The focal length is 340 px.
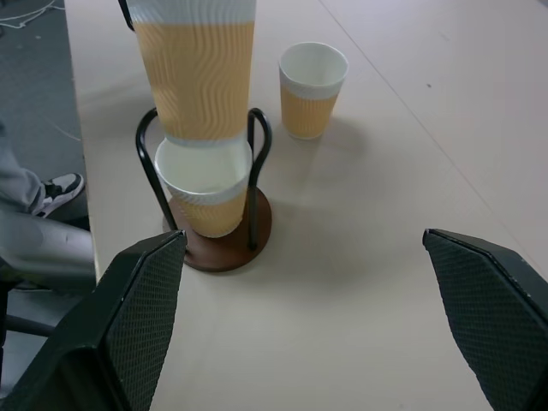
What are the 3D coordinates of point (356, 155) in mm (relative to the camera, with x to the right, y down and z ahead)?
(101, -58, 391)

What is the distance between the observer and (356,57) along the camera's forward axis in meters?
0.492

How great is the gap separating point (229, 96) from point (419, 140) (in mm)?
303

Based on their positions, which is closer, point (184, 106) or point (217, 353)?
point (184, 106)

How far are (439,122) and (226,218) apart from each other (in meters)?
0.320

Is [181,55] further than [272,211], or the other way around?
[272,211]

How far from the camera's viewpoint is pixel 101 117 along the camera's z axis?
15.90 inches

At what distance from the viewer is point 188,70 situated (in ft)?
0.561

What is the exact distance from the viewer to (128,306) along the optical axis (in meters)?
0.066

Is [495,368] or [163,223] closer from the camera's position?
[495,368]

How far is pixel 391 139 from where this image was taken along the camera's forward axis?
0.408m

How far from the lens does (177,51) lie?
16.4 centimetres

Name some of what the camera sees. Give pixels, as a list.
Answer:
- wire cup holder (224,244)

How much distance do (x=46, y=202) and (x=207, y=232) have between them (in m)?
1.038

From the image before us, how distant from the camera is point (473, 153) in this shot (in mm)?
407

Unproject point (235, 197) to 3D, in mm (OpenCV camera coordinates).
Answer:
(-25, -6, 250)

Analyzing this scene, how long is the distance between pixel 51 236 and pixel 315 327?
393mm

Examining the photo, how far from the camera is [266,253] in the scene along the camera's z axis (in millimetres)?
318
